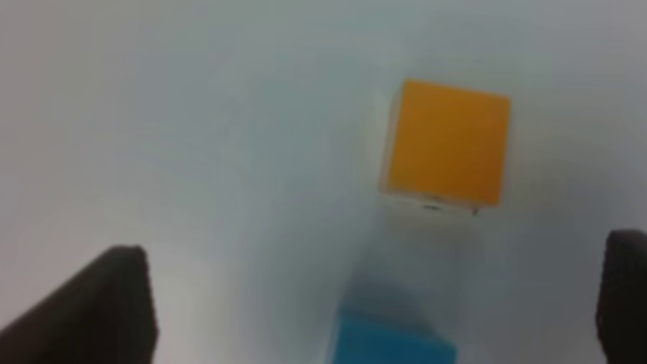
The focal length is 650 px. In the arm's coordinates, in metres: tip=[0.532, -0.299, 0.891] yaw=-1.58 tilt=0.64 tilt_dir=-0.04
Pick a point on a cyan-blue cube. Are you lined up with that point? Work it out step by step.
Cyan-blue cube: at (390, 345)
Spot straight below the gripper: (348, 274)
Error right in the image ~ 0.013 m
Error up in the image ~ -0.023 m
Image right, in the arm's axes = (cos(yaw), sin(yaw)) = (cos(-1.58), sin(-1.58)) = (-0.009, -1.000)
Image up, in the arm's axes = (-sin(yaw), cos(yaw)) = (1.000, -0.009)
Move = error right * image right + error up * image up = 0.013 * (-0.009, -1.000) + (-0.023) * (1.000, -0.009) = (-0.023, -0.013) m
Goal = tip + move = (0.532, -0.299) + (-0.023, -0.013) = (0.509, -0.312) m
Distance to move = sqrt((-0.023)**2 + (-0.013)**2) = 0.026 m
Lined up (within 0.02 m)? 0.026 >= 0.02, so no
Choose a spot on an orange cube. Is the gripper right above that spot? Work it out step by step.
Orange cube: at (449, 143)
Spot straight below the gripper: (348, 274)
Error right in the image ~ 0.036 m
Error up in the image ~ 0.045 m
Image right, in the arm's axes = (cos(yaw), sin(yaw)) = (cos(-1.58), sin(-1.58)) = (-0.009, -1.000)
Image up, in the arm's axes = (-sin(yaw), cos(yaw)) = (1.000, -0.009)
Move = error right * image right + error up * image up = 0.036 * (-0.009, -1.000) + 0.045 * (1.000, -0.009) = (0.045, -0.036) m
Goal = tip + move = (0.532, -0.299) + (0.045, -0.036) = (0.577, -0.335) m
Distance to move = sqrt(0.045**2 + (-0.036)**2) = 0.058 m
Lined up (within 0.02 m)? 0.058 >= 0.02, so no
